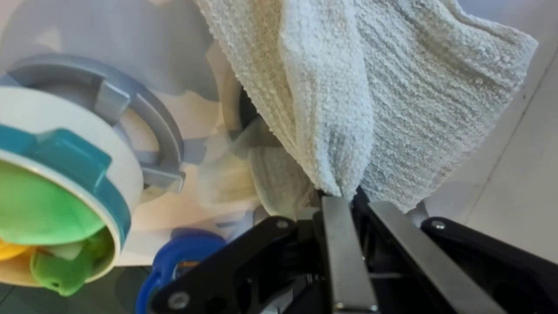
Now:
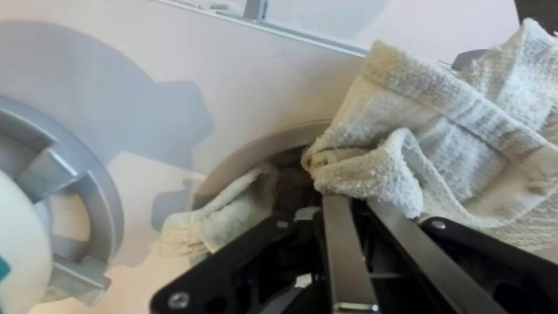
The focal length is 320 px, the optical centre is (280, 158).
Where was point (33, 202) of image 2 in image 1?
[111, 125]
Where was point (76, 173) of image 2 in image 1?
[128, 96]
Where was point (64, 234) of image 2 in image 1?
[142, 149]
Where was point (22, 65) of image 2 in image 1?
[59, 23]
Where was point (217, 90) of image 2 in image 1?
out of view
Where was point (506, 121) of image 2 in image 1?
out of view
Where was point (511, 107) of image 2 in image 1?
out of view
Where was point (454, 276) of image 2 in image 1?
on the gripper
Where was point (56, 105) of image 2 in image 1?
[95, 48]
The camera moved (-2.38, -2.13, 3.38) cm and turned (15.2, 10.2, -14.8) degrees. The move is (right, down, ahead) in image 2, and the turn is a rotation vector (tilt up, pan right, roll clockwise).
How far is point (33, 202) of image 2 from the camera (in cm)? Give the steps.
Same point in image 1: (111, 125)
Lens distortion: small
With the camera's turn undone = (111, 125) rotated by (-15.2, -10.2, 14.8) degrees = (38, 156)
Disparity in y = 156 - 202 = -46 px
Pixels from centre = 156 - 158 = -2 px
Depth = (focal length · move down - pixels from centre · move ahead) / disparity = (320 · (-2.13) - (-2) · 3.38) / (-46) = (-681.6 - (-6.76)) / (-46) = -674.84 / (-46) = 14.7 cm
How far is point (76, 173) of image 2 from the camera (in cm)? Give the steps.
Same point in image 1: (128, 96)
Lens distortion: small
With the camera's turn undone = (128, 96) rotated by (-15.2, -10.2, 14.8) degrees = (70, 132)
Disparity in y = 132 - 173 = -41 px
Pixels from centre = 132 - 158 = -26 px
Depth = (focal length · move down - pixels from centre · move ahead) / disparity = (320 · (-2.13) - (-26) · 3.38) / (-41) = (-681.6 - (-87.88)) / (-41) = -593.72 / (-41) = 14.5 cm
